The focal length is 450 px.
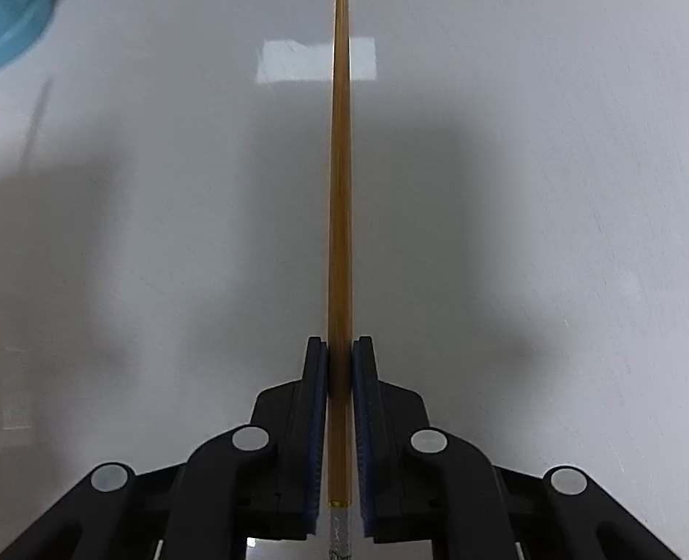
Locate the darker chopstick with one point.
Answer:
(340, 219)

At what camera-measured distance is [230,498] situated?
2.62 inches

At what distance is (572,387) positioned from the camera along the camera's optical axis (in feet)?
0.533

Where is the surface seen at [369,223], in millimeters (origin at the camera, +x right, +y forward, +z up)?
(10, 181, 23)

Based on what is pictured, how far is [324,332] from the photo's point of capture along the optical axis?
0.566 ft

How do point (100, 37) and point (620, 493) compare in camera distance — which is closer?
point (620, 493)

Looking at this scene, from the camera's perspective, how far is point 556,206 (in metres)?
0.179

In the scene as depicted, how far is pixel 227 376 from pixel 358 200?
0.089 meters

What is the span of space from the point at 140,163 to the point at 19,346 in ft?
0.358

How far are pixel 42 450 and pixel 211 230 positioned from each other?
13.4 centimetres

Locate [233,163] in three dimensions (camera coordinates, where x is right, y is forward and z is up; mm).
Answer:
(-49, 190, 51)

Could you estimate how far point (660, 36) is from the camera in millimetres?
197

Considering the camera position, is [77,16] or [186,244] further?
[77,16]

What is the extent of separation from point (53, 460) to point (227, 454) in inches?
5.94

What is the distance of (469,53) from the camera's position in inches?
7.75

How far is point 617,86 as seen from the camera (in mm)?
190

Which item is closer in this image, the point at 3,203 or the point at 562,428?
the point at 562,428

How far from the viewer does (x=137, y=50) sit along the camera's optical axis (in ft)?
0.687
